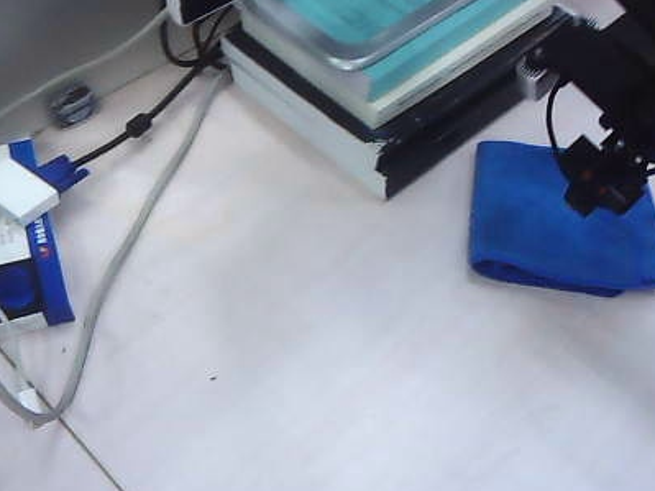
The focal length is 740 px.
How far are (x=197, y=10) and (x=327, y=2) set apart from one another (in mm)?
189

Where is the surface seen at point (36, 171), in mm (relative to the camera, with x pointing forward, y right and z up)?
(637, -247, 62)

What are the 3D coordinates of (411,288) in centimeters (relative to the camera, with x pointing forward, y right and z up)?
(61.6, 6.9, -3.5)

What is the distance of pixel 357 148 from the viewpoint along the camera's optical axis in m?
0.658

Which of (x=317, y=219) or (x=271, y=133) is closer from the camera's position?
(x=317, y=219)

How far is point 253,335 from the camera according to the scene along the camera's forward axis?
583mm

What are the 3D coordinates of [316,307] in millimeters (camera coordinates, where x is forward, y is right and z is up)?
(601, -9, -51)

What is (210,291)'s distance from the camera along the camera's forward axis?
0.607 metres

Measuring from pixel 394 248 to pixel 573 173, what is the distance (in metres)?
0.167

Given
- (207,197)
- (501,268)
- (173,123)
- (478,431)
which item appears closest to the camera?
(478,431)

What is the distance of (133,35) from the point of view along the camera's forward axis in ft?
2.363

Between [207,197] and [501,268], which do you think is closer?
[501,268]

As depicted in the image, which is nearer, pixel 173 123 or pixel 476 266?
pixel 476 266

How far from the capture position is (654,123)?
0.489 metres

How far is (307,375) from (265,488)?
0.093 meters

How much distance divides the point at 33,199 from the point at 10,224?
28mm

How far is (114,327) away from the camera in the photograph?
1.916ft

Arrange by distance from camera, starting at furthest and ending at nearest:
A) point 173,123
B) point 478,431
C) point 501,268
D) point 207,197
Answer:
point 173,123, point 207,197, point 501,268, point 478,431

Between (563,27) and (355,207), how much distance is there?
22.7cm

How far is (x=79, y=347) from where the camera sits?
568 mm

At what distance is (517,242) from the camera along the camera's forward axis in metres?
0.623

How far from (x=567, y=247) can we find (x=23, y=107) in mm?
494

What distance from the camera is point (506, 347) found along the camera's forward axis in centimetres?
58.4
